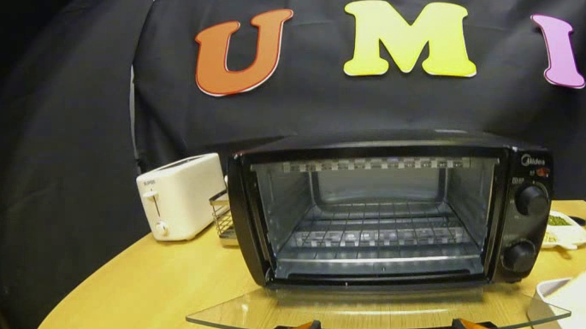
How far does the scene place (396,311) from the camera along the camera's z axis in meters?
0.237

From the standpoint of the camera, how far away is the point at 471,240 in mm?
259

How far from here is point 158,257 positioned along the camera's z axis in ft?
1.542

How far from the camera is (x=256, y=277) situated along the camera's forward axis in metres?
0.307

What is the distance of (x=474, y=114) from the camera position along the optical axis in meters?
0.566

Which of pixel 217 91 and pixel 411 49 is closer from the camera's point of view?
pixel 411 49

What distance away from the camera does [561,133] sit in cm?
48.2

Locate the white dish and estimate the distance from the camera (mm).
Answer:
(560, 326), 97 mm

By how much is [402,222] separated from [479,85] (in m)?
0.486

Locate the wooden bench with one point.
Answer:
[128, 301]

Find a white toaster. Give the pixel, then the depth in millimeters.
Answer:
(180,195), 516 millimeters

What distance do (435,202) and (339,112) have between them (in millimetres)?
362

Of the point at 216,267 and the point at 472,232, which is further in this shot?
the point at 216,267

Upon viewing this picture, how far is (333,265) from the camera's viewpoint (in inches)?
11.47

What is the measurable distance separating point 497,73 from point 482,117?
0.512 ft

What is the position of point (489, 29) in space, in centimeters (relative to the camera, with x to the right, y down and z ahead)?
(46.8, -46.8, 52.9)

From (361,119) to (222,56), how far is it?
0.479 metres

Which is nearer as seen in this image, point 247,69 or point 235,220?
point 235,220

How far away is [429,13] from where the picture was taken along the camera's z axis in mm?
578

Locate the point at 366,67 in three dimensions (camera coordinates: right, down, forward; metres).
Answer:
(0.162, -0.283, 0.641)

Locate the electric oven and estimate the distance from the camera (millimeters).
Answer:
(389, 207), 440 millimeters
